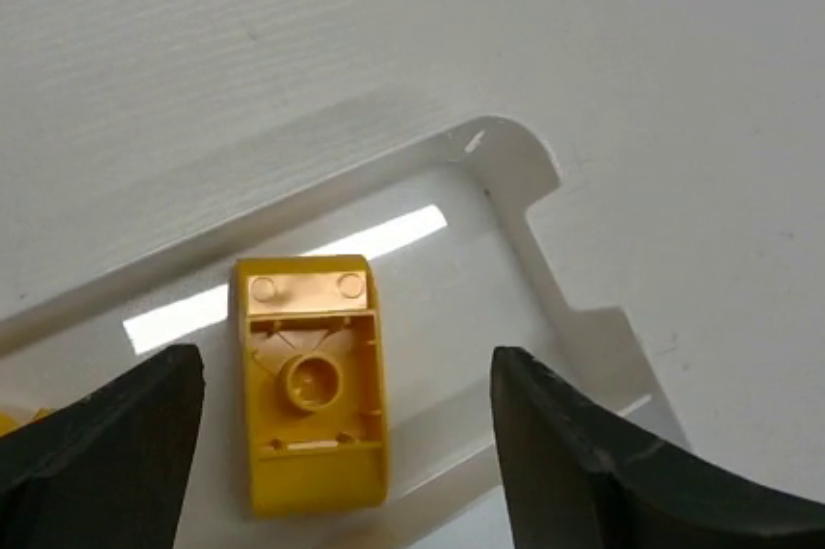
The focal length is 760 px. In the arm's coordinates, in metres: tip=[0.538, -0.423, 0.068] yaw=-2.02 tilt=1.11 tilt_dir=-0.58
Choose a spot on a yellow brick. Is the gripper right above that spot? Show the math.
Yellow brick: at (315, 411)
Spot straight below the gripper: (335, 371)
Gap right in the image ≈ -0.005 m
Gap up in the image ≈ -0.009 m
Image right, in the arm's axes = (cos(yaw), sin(yaw)) = (cos(-2.02), sin(-2.02)) = (-0.434, -0.901)
Image up, in the arm's axes = (-sin(yaw), cos(yaw)) = (0.901, -0.434)
Move = gap right × image right + gap up × image up = -0.005 × (-0.434, -0.901) + (-0.009) × (0.901, -0.434) = (-0.006, 0.008) m
Target = tip + move = (0.538, -0.423) + (-0.006, 0.008) = (0.532, -0.415) m
Distance to move = √((-0.006)² + 0.008²) = 0.010 m
Lined up (within 0.02 m)? 0.010 < 0.02, so yes
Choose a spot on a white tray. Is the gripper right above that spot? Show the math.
White tray: at (527, 162)
Spot straight below the gripper: (335, 371)
Gap right in the image ≈ 0.058 m
Gap up in the image ≈ 0.061 m
Image right, in the arm's axes = (cos(yaw), sin(yaw)) = (cos(-2.02), sin(-2.02)) = (-0.434, -0.901)
Image up, in the arm's axes = (-sin(yaw), cos(yaw)) = (0.901, -0.434)
Move = gap right × image right + gap up × image up = 0.058 × (-0.434, -0.901) + 0.061 × (0.901, -0.434) = (0.030, -0.079) m
Target = tip + move = (0.538, -0.423) + (0.030, -0.079) = (0.568, -0.502) m
Distance to move = √(0.030² + (-0.079)²) = 0.085 m
Lined up (within 0.02 m)? 0.085 ≥ 0.02, so no
